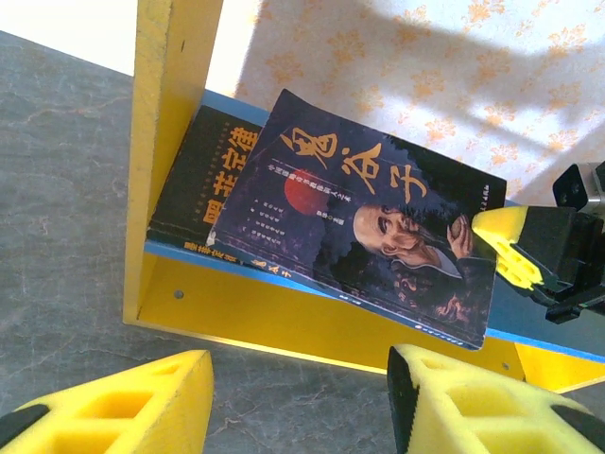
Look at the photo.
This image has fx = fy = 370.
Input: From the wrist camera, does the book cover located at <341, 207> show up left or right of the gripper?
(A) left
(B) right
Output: B
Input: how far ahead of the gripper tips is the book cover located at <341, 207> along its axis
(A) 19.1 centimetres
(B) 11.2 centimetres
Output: A
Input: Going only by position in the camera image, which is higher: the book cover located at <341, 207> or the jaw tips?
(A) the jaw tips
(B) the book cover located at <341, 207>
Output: B
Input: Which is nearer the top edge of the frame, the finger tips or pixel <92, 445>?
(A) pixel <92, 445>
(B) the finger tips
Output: B
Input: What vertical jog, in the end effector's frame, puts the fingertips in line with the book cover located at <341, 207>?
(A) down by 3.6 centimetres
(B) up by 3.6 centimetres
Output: A
